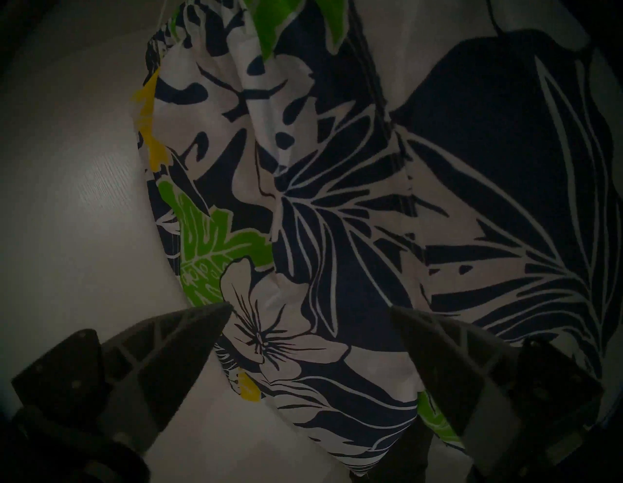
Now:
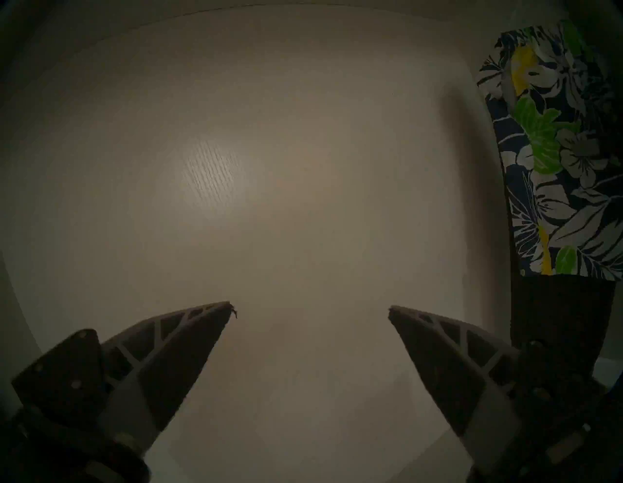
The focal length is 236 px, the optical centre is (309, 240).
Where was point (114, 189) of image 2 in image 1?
out of view
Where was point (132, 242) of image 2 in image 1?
out of view
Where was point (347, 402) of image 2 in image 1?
out of view
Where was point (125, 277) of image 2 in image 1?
out of view
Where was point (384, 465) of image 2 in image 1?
out of view
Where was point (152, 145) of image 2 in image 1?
out of view
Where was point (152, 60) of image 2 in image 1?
out of view
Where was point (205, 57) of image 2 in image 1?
out of view
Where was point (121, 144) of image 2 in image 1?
out of view
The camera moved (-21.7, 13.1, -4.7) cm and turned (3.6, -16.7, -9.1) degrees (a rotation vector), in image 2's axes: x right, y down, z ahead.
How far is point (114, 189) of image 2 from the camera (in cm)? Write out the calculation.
In image 1: out of view, so can't triangulate
Depth by eye ≈ 24.3 cm
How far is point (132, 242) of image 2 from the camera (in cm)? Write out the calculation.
In image 1: out of view, so can't triangulate
Depth by eye ≈ 25.3 cm
